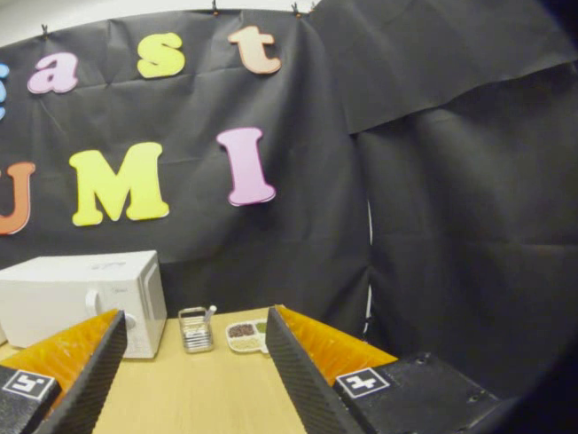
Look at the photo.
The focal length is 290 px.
### The spot at column 394, row 231: less than 2000 mm from camera? Return JSON.
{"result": true}

### Distance of the spot at column 47, row 350 from the lens (millimetres)? Return JSON.
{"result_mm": 72}

### Of the spot at column 324, row 180 and the spot at column 195, row 407, which lies nearer to the camera? Return JSON.
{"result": "spot at column 195, row 407"}

